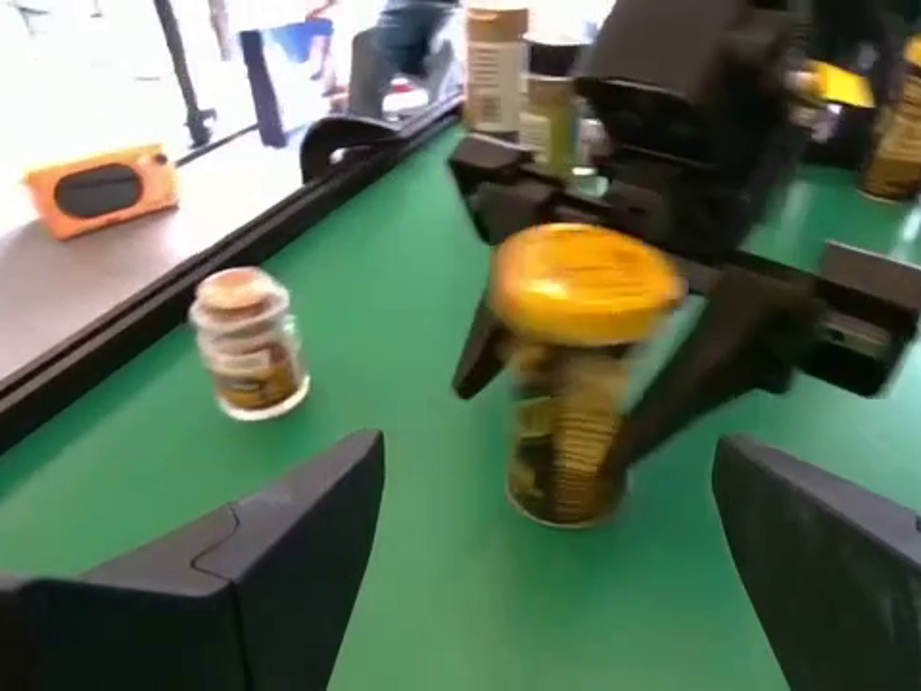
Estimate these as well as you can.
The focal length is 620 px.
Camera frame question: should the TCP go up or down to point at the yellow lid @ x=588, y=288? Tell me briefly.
Up, toward the yellow lid @ x=588, y=288.
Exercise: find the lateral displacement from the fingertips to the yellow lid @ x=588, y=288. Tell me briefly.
Roughly 0.7 inches to the right for the yellow lid @ x=588, y=288.
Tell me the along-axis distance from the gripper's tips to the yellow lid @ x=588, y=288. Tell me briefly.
3.2 inches or so.
